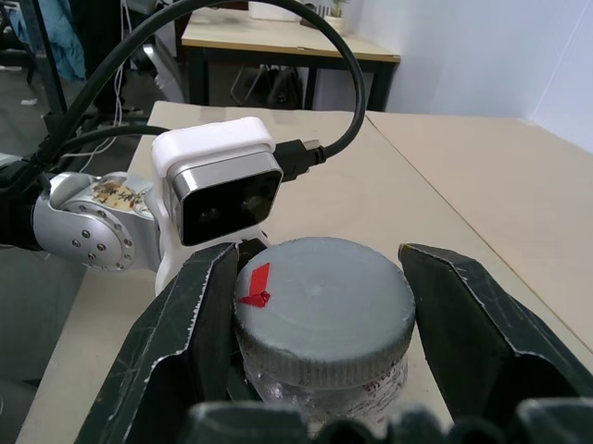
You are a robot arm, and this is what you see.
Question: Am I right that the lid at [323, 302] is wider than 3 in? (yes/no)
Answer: No.

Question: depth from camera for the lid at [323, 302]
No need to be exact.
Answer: Roughly 3 in.

